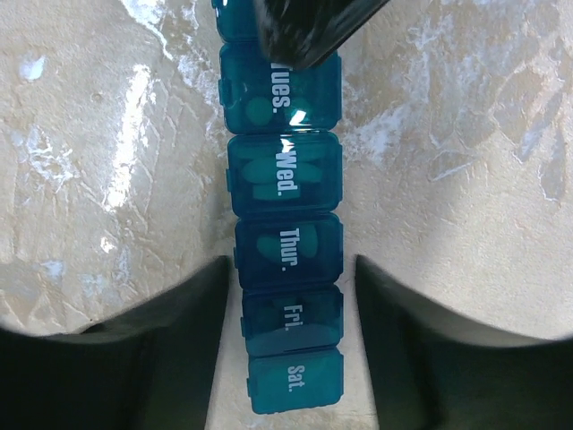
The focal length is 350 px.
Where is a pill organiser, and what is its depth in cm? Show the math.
Location: (293, 381)
Endpoints: (248, 387), (342, 375)
Apparent size = sqrt((342 - 248)^2 + (387 - 375)^2) = 95 px
True size: about 3.9 cm
Distance = focal length * true size / apparent size = 350 * 3.9 / 95 = 14.4 cm
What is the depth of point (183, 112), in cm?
13.4
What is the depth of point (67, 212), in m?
0.138
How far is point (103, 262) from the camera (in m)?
0.145
